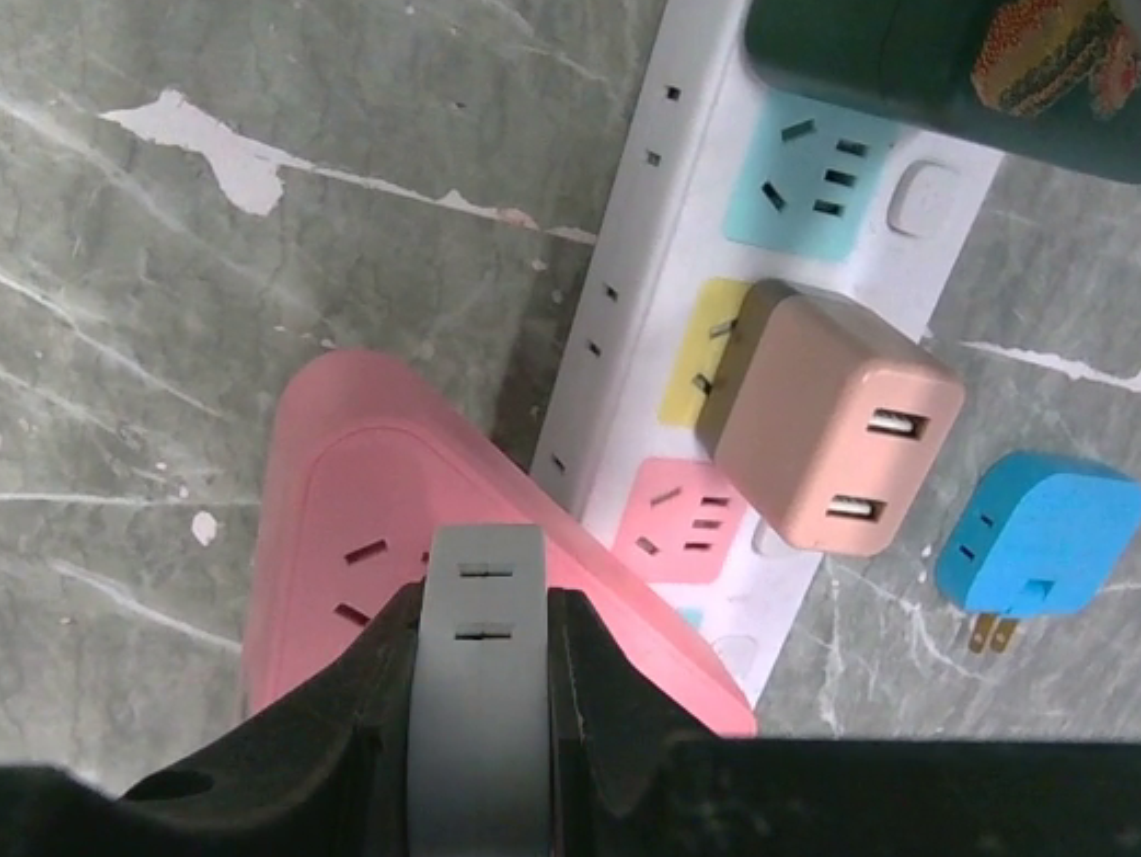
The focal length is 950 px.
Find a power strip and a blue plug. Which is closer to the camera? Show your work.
Power strip: pixel (791, 189), depth ~ 19.3 cm
Blue plug: pixel (1054, 511), depth ~ 30.2 cm
Comparison: 19.3 < 30.2
Closer to the camera: power strip
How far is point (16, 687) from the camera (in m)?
0.221
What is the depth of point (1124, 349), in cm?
30.0
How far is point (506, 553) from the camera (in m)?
0.132
